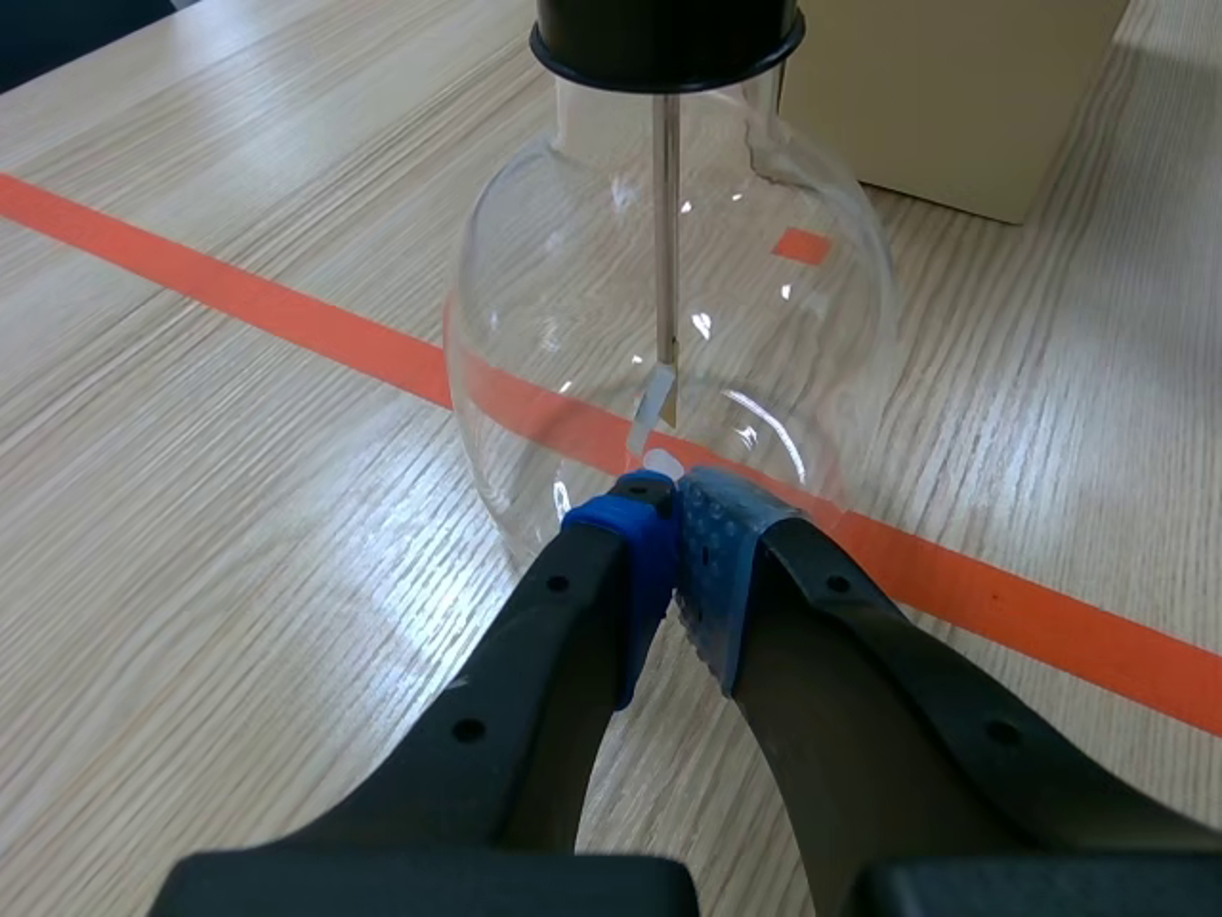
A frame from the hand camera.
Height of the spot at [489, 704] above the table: 9.3 cm
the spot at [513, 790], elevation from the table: 9.8 cm
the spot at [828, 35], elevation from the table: 5.0 cm
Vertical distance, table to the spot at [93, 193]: 0.0 cm
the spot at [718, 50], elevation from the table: 11.8 cm
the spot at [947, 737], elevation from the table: 9.5 cm
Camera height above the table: 16.2 cm
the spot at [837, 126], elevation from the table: 2.1 cm
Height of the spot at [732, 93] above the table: 11.2 cm
